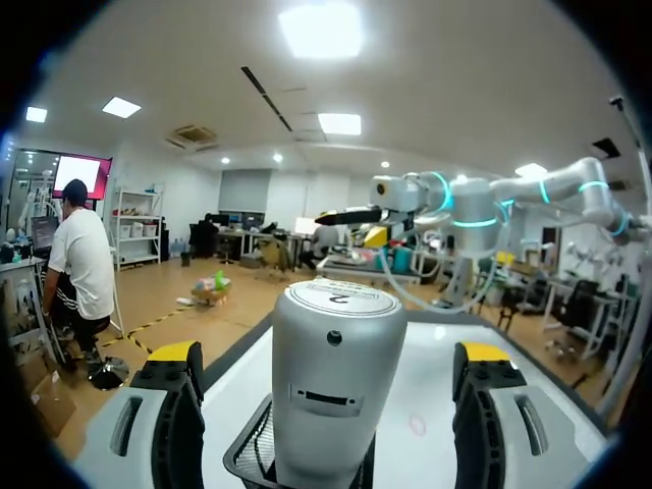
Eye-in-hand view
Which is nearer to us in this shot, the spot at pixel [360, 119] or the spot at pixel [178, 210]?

The spot at pixel [360, 119]

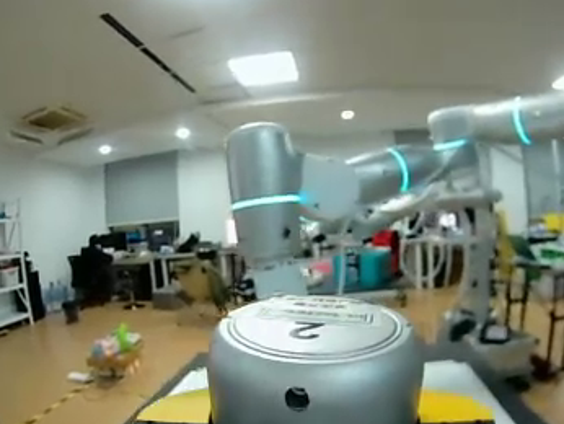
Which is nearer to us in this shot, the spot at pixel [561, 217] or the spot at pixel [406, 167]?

The spot at pixel [406, 167]

